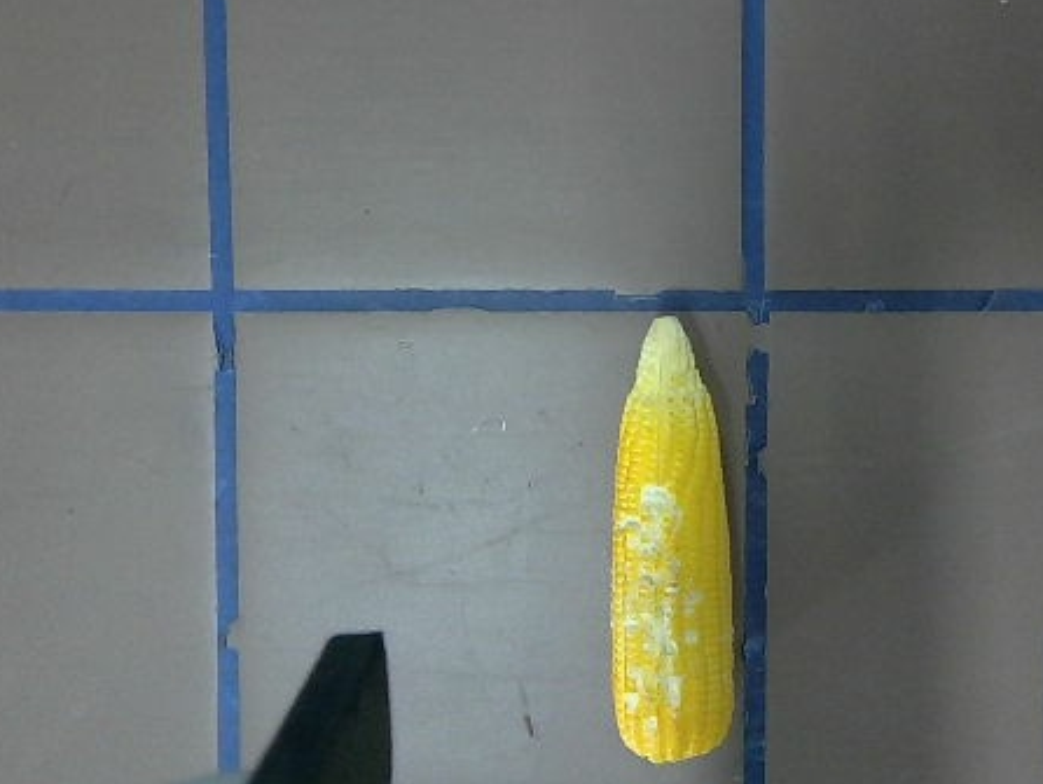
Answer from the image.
the corn near [669, 576] grasp width = 5 cm.
length (the corn near [669, 576]) = 18 cm.
the corn near [669, 576] z-depth = 45 cm.
